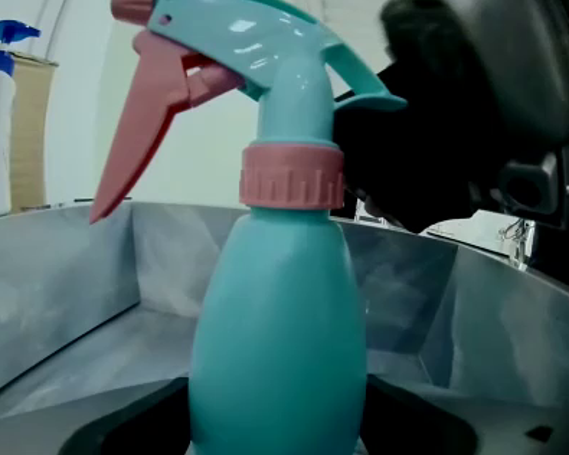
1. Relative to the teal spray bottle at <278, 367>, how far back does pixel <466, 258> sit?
It's 10.3 cm deeper.
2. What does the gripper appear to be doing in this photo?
Gripping a spray bottle
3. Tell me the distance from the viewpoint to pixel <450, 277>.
It's roughly 17.0 cm from the lens.
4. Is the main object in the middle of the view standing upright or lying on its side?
Upright
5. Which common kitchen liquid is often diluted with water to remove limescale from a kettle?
White vinegar
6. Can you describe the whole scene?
A teal spray bottle with a pink trigger and pink collar stands between dark gripper fingers. Behind it is a grey, smooth-walled container or enclosure, with a blurry black mechanical shape at the upper right. A pale wall, something tan and part of a white bottle with a blue spray top can be seen at the left.
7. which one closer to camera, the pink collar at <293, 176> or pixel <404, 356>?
The pink collar at <293, 176> is in front.
